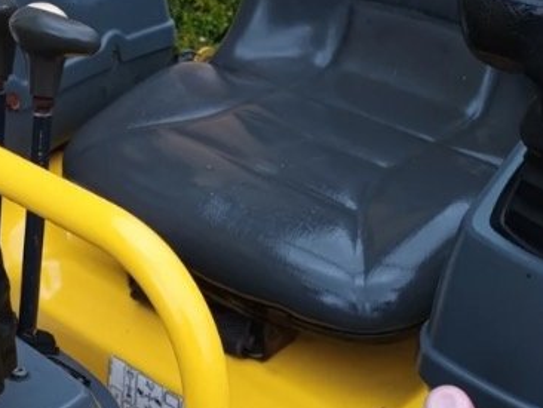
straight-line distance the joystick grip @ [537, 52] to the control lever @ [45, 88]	0.39 meters
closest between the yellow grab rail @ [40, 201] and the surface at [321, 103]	The yellow grab rail @ [40, 201]
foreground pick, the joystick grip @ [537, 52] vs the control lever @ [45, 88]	The joystick grip
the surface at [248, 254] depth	1.56 meters
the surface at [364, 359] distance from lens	1.66 meters
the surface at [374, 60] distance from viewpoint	1.93 meters
